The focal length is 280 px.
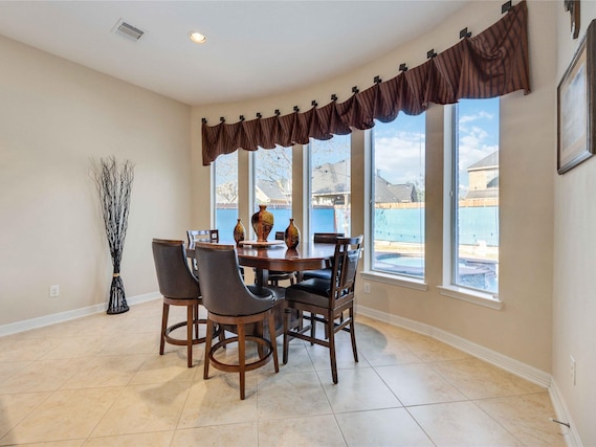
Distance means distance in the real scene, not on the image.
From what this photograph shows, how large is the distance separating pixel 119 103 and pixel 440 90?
360cm

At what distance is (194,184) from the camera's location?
4313mm

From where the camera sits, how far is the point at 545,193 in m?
1.91

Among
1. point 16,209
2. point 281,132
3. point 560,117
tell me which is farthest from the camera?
point 281,132

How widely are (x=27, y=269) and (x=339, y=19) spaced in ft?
12.5

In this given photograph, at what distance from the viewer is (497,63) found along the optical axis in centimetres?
204

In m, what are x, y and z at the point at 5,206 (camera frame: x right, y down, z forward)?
(-2.78, -0.16, 2.55)

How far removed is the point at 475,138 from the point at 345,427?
234cm

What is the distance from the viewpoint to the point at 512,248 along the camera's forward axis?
2.07 meters

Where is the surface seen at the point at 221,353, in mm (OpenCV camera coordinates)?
(-635, 1070, 2289)

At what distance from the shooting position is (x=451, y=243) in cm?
256

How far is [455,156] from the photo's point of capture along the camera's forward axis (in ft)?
8.30

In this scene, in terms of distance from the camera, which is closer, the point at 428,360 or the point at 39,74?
the point at 428,360

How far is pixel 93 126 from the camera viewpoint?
3.20 meters

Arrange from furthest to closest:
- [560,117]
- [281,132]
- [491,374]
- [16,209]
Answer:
[281,132], [16,209], [491,374], [560,117]

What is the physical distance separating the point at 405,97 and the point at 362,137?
0.64 meters

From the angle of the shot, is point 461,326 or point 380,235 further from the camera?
point 380,235

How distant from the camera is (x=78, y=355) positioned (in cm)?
220

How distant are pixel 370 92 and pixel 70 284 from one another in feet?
12.6

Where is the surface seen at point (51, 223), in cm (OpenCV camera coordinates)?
(-262, 0, 286)

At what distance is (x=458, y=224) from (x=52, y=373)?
340 centimetres

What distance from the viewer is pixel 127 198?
3.42 m

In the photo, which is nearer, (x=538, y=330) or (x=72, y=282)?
(x=538, y=330)
